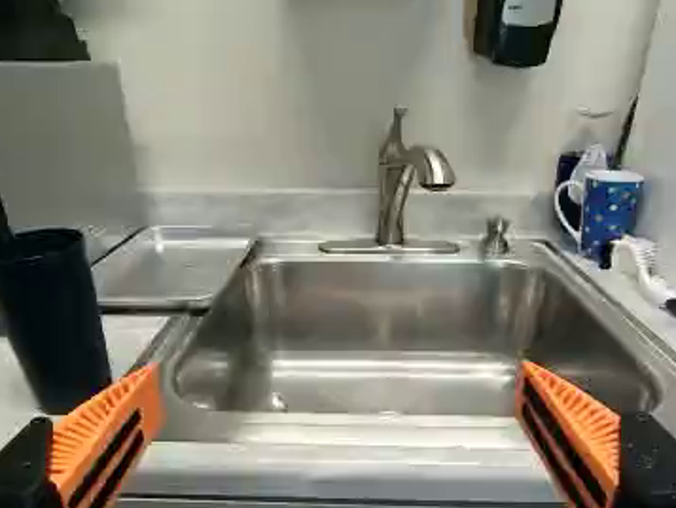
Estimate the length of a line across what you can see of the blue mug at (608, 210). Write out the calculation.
True size ≈ 12.2 cm
Edges: (585, 174), (623, 233)
Apparent size = √((623 - 585)² + (233 - 174)²) = 70 px
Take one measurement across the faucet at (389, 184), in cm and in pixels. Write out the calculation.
True size ≈ 20.9 cm
Edges: (389, 129), (389, 249)
Apparent size = 249 - 129 = 120 px
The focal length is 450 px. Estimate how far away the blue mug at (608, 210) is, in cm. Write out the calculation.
Depth = focal length · true size / apparent size = 450 · 12.2 / 70 = 78.4 cm
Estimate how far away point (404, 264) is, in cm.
81.5
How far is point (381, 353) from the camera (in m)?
0.857
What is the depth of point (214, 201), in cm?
91.5
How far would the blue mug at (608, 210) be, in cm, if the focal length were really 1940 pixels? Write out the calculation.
Depth = focal length · true size / apparent size = 1940 · 12.2 / 70 = 338.1 cm
